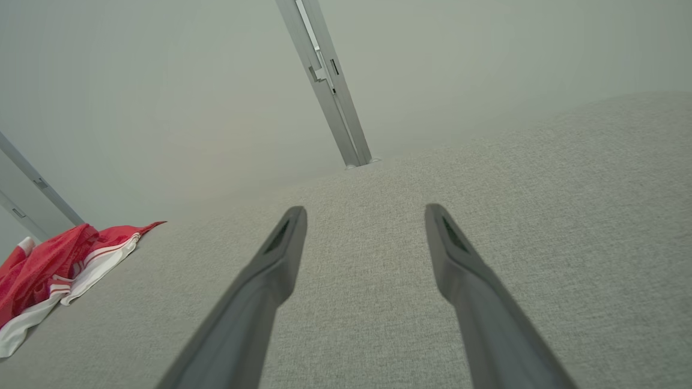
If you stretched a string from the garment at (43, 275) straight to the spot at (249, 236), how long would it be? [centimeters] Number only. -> 35
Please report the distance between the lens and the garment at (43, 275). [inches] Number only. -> 18
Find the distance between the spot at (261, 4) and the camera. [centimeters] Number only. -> 61
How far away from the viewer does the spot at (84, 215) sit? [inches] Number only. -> 40
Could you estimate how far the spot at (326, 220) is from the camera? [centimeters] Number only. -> 36
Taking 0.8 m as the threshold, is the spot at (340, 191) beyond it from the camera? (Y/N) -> N
